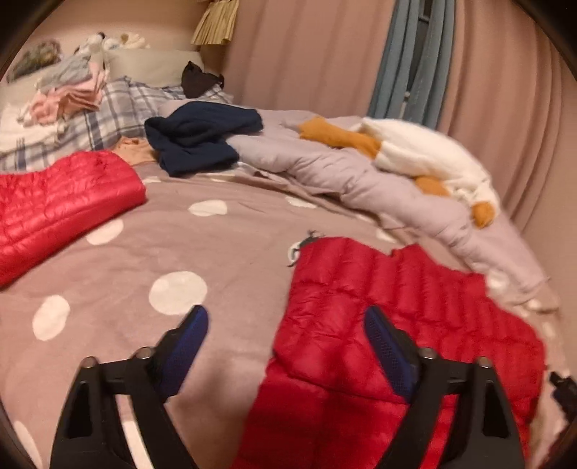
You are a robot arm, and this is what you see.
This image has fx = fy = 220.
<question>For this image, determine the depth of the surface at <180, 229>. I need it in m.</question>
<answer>0.321 metres.</answer>
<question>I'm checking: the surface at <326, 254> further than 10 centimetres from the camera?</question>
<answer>Yes.</answer>
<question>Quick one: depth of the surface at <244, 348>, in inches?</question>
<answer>7.9 inches.</answer>
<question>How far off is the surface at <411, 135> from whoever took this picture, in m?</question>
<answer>0.535 metres.</answer>
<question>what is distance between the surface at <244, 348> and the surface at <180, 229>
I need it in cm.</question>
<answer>21.6 centimetres.</answer>
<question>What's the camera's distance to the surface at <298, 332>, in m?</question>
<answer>0.181 metres.</answer>
